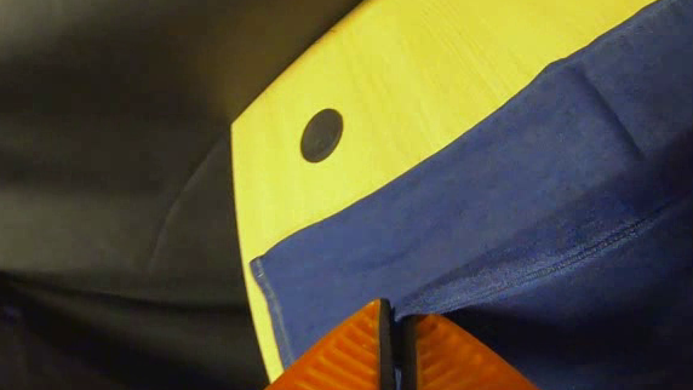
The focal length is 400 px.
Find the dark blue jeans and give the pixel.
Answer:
(656, 191)

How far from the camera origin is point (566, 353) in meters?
0.143

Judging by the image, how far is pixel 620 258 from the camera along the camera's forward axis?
0.137m

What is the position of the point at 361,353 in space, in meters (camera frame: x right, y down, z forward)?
(0.003, 0.057, 0.113)

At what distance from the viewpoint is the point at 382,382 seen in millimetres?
96

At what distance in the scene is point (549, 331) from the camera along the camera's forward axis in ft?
0.496

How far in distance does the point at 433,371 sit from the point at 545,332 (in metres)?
0.084

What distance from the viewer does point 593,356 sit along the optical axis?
0.135 meters

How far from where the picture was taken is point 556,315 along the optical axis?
0.494 feet

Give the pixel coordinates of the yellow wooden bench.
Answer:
(498, 9)

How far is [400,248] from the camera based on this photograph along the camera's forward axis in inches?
9.06

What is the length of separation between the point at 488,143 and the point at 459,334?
131mm

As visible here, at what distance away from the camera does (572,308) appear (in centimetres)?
14.7

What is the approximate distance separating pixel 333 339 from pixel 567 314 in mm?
105

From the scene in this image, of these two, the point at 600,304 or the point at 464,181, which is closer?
the point at 600,304

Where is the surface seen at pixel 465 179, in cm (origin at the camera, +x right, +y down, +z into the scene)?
(6.7, -0.9, 21.2)

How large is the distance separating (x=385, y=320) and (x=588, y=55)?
0.618 feet
